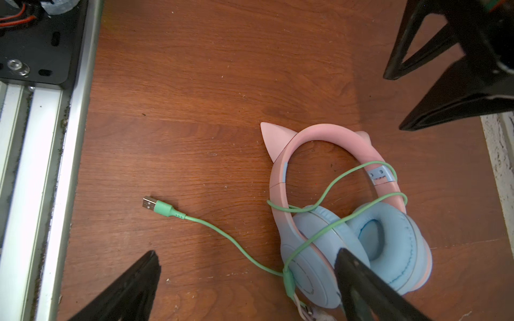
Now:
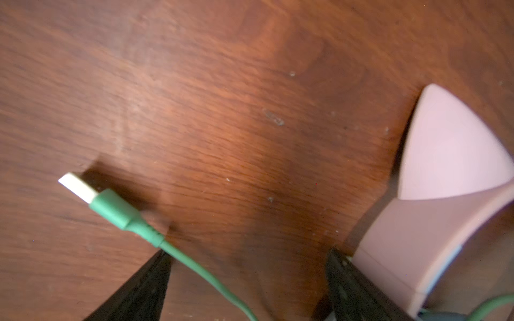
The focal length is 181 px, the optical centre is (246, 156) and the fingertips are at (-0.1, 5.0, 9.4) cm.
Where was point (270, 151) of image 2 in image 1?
[216, 166]
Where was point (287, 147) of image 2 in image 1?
[222, 162]
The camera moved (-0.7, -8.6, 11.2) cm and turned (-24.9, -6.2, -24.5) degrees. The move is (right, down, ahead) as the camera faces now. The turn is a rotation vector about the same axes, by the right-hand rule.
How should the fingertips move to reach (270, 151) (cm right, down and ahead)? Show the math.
Same point in image 1: (216, 166)
Lens distortion: small
Without the rotation = (216, 166) rotated by (24.9, 6.2, 24.5) degrees = (250, 76)
Shift in y = 76 - 151 = -75 px
Pixels from centre = 76 - 156 = -80 px
Depth = (focal length * move down - pixels from centre * move ahead) / shift = (181 * (-8.6) - (-80) * 11.2) / (-75) = (-1556.6 - (-896)) / (-75) = -660.6 / (-75) = 8.8 cm
Right of the camera = (x - centre x) * depth / focal length = (270 - 246) * 8.8 / 181 = 1.2 cm
Down from the camera = (y - centre y) * depth / focal length = (151 - 156) * 8.8 / 181 = -0.2 cm
Offset = (right, down, depth) - fingertips = (1.2, -0.2, 8.8) - (-0.1, 5.0, 9.4) = (1.3, -5.2, -0.6) cm
Between the fingers? no
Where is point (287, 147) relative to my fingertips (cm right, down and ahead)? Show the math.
Same point in image 1: (222, 162)
Lens distortion: small
Without the rotation = (222, 162) rotated by (24.9, 6.2, 24.5) degrees = (258, 74)
Shift in y = 74 - 147 = -73 px
Pixels from centre = 74 - 156 = -82 px
Depth = (focal length * move down - pixels from centre * move ahead) / shift = (181 * (-8.6) - (-82) * 11.2) / (-73) = (-1556.6 - (-918.4)) / (-73) = -638.2 / (-73) = 8.7 cm
Right of the camera = (x - centre x) * depth / focal length = (287 - 246) * 8.7 / 181 = 2.0 cm
Down from the camera = (y - centre y) * depth / focal length = (147 - 156) * 8.7 / 181 = -0.4 cm
Offset = (right, down, depth) - fingertips = (2.0, -0.4, 8.7) - (-0.1, 5.0, 9.4) = (2.1, -5.4, -0.7) cm
Between the fingers? no
